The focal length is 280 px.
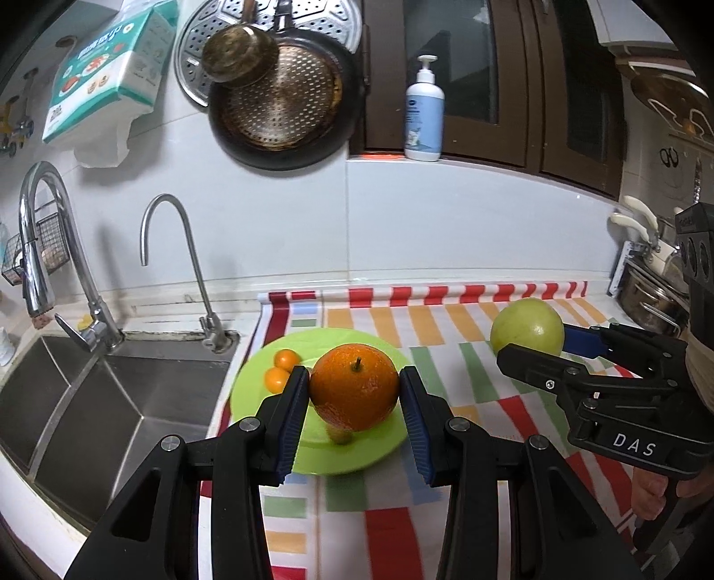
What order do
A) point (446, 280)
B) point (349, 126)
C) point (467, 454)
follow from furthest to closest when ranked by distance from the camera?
point (446, 280)
point (349, 126)
point (467, 454)

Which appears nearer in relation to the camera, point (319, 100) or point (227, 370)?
point (319, 100)

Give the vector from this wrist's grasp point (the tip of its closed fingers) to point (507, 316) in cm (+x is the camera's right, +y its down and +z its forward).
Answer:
(9.2, -2.7, 1.6)

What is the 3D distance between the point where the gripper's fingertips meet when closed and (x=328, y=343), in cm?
25.3

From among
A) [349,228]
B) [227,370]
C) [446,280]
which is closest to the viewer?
[227,370]

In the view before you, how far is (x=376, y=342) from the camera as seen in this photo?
1.219 ft

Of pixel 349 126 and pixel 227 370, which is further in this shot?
pixel 227 370

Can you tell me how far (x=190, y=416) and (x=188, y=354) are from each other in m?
0.13

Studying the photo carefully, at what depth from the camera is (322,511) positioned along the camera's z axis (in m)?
0.19

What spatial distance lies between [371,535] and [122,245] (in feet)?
2.01

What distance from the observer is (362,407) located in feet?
0.34

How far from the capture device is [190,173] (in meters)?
0.35

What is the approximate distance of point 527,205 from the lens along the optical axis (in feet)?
1.36

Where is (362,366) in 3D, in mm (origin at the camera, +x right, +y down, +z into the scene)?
(3, 25, 107)

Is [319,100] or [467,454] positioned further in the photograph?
[319,100]

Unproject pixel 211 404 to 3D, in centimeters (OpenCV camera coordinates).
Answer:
(-19.2, 13.6, 31.6)

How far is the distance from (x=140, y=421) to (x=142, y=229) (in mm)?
270

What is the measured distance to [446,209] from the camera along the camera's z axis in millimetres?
417

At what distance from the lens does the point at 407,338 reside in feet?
1.34

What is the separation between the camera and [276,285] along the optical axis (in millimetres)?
462

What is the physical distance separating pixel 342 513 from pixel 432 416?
0.19m

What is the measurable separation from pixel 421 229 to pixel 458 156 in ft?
0.56

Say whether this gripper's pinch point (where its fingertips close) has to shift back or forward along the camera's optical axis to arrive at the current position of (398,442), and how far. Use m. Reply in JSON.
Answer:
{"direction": "forward", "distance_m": 0.111}

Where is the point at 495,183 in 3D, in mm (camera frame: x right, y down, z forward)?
(243, -207, 393)

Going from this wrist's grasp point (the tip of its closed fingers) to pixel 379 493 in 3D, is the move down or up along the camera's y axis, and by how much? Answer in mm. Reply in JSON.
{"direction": "down", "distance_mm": 141}

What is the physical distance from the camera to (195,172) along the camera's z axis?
1.148 ft

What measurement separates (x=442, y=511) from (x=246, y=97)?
51.8 centimetres
